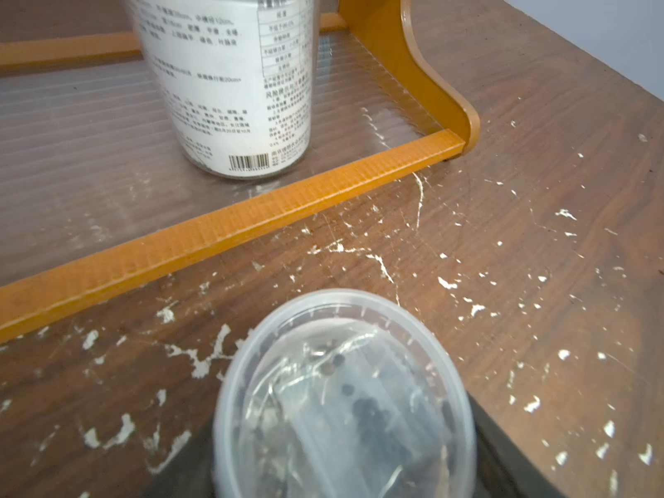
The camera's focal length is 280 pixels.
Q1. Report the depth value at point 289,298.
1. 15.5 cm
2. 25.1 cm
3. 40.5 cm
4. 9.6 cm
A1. 1. 15.5 cm

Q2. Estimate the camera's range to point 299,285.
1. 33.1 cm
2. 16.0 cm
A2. 2. 16.0 cm

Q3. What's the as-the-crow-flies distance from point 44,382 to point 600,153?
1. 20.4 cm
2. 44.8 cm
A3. 2. 44.8 cm

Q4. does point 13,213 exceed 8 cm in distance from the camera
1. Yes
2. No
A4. 1. Yes

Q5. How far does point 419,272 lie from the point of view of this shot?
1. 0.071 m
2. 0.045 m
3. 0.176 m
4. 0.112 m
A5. 3. 0.176 m

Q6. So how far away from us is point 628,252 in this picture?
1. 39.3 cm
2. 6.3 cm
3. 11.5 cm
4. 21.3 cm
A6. 4. 21.3 cm

